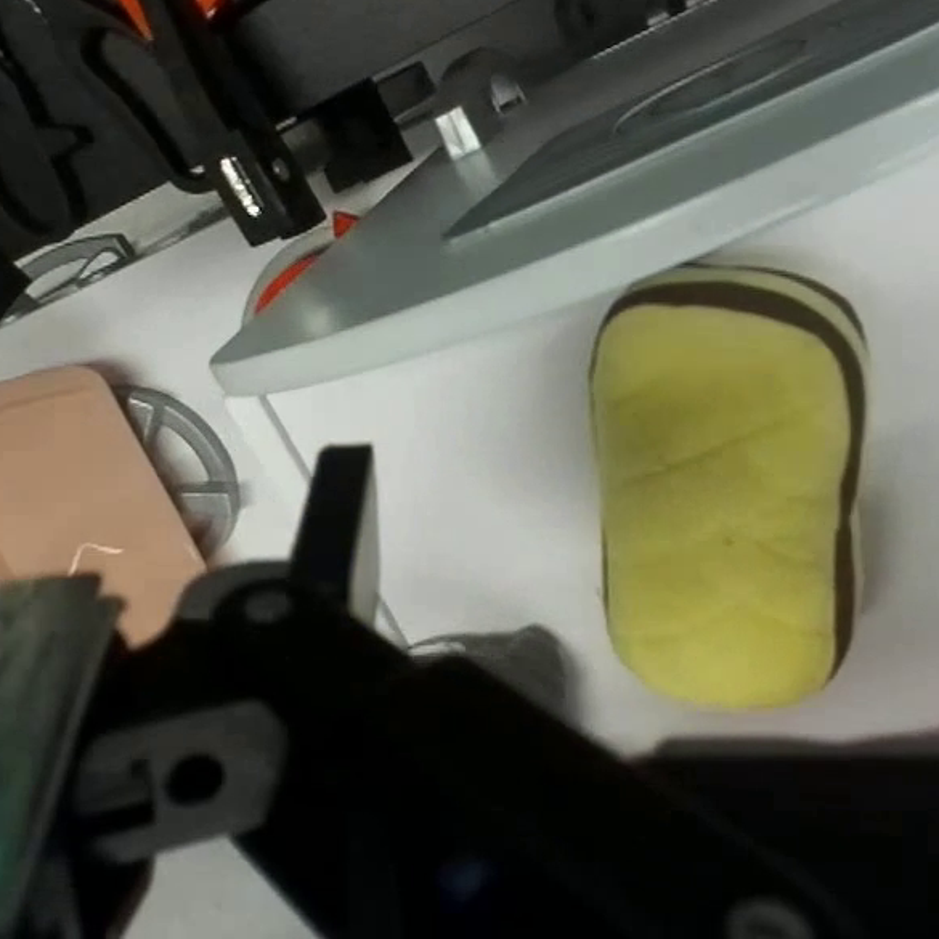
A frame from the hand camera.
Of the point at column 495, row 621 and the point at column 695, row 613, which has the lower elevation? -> The point at column 495, row 621 is lower.
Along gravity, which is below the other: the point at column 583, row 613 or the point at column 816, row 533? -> It's the point at column 583, row 613.
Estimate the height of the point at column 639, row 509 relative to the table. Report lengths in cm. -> It's 4.7 cm up.
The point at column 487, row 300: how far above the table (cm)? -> It's 4.9 cm up.
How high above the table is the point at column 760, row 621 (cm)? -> Its height is 4.8 cm.
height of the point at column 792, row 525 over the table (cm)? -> Its height is 4.8 cm.
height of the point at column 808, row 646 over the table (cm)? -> It's 4.4 cm up.
